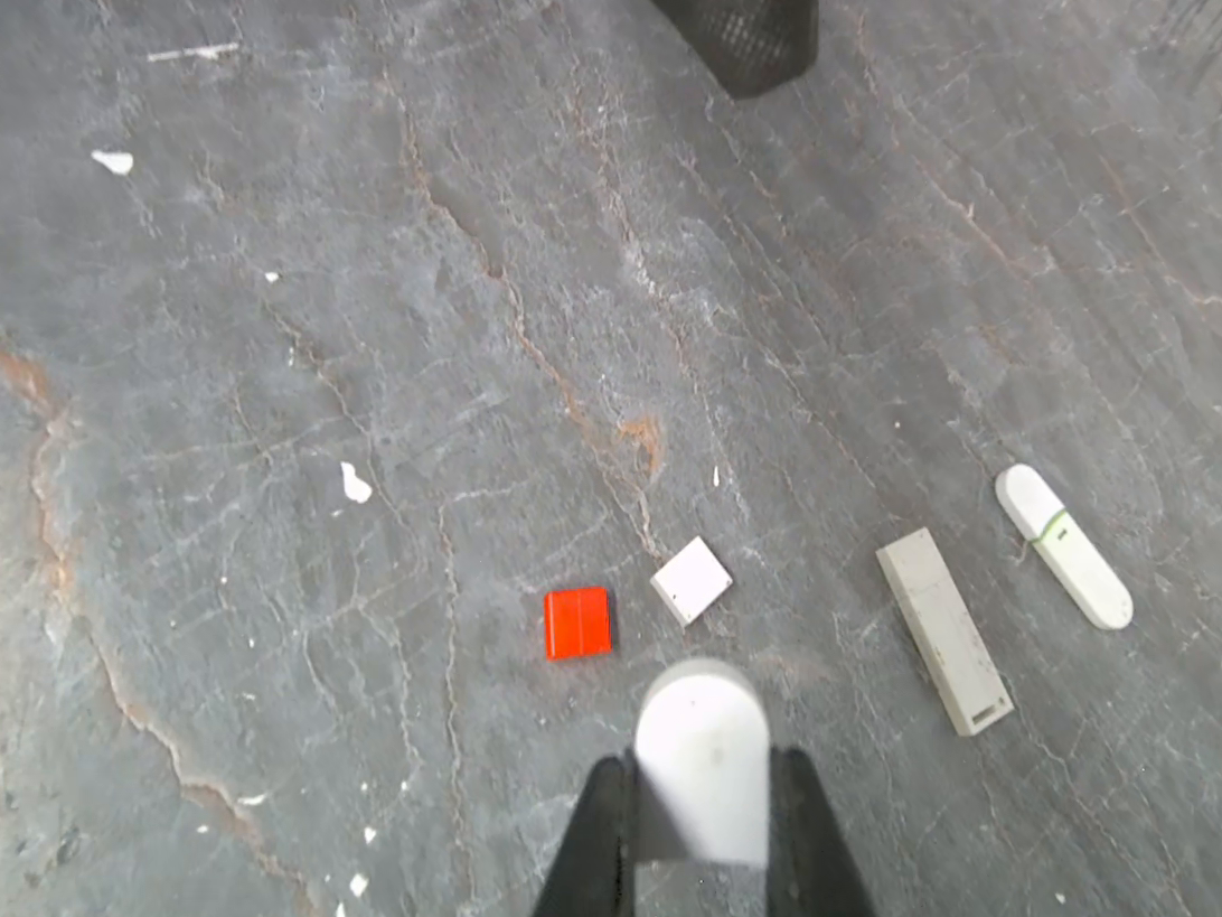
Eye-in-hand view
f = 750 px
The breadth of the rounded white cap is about 1.6 cm.
